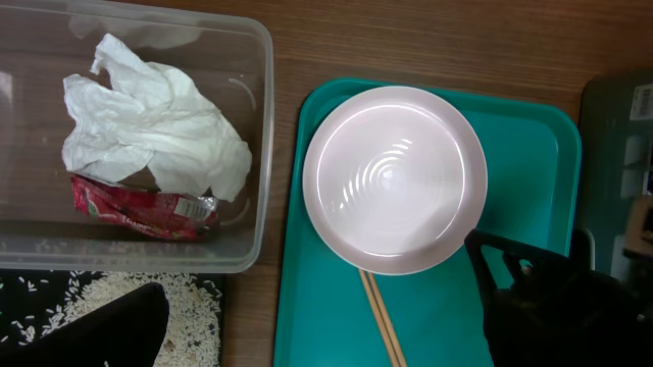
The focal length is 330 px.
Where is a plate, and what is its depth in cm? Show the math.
Pixel: (395, 177)
Edges: (394, 87), (394, 273)
Size in the image = 273 - 87 = 186 px
Physical size ≈ 18.5 cm
Distance from the camera = focal length × physical size / size in the image = 330 × 18.5 / 186 = 32.8 cm
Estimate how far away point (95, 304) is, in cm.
31.8
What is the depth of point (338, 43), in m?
0.340
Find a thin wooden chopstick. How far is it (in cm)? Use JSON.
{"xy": [378, 305], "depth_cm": 34.9}
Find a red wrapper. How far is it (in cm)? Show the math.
Pixel: (166, 215)
Edges: (74, 198), (209, 223)
Size in the image = √((209 - 74)² + (223 - 198)²) = 137 px
Physical size ≈ 12.3 cm
Distance from the camera = focal length × physical size / size in the image = 330 × 12.3 / 137 = 29.6 cm
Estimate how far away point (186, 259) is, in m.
0.250
